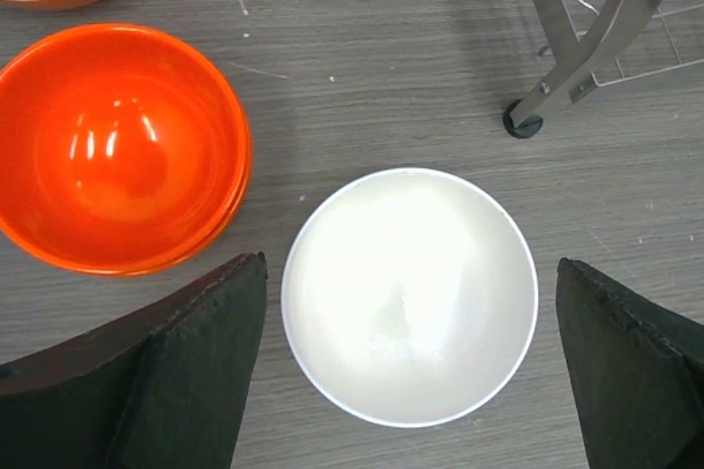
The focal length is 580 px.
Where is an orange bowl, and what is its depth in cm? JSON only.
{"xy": [111, 144], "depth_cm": 27.6}
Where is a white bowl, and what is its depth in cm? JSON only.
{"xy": [409, 290], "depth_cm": 31.0}
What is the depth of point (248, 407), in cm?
30.6
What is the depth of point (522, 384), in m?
0.330
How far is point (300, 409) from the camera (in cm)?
31.0
